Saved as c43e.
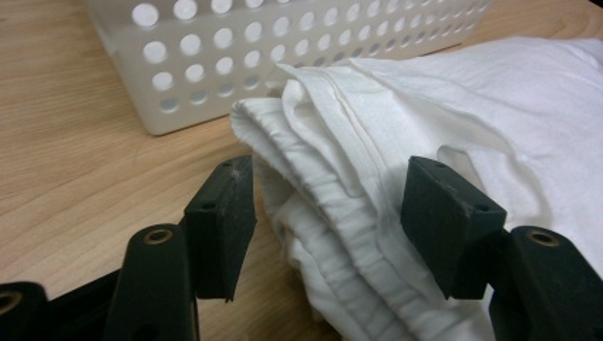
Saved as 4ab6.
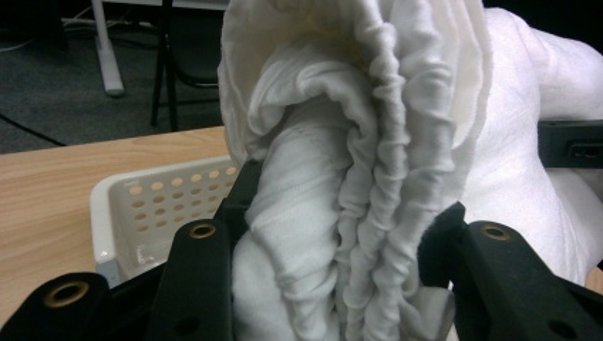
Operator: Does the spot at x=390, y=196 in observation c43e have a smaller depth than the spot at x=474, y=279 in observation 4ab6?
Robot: no
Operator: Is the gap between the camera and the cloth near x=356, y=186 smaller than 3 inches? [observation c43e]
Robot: no
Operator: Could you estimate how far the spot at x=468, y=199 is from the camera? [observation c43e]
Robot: 2.9 inches
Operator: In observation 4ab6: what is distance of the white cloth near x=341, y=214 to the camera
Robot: 2.8 inches
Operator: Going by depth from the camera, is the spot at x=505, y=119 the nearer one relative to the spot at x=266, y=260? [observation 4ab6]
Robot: no
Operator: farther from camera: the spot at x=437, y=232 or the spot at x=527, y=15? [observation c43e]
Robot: the spot at x=527, y=15
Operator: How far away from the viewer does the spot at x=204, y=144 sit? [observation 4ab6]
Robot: 14.8 inches
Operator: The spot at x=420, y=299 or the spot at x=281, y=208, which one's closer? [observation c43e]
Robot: the spot at x=420, y=299
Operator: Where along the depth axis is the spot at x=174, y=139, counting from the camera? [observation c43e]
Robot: 6.6 inches
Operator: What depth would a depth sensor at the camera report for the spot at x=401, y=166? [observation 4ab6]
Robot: 2.5 inches
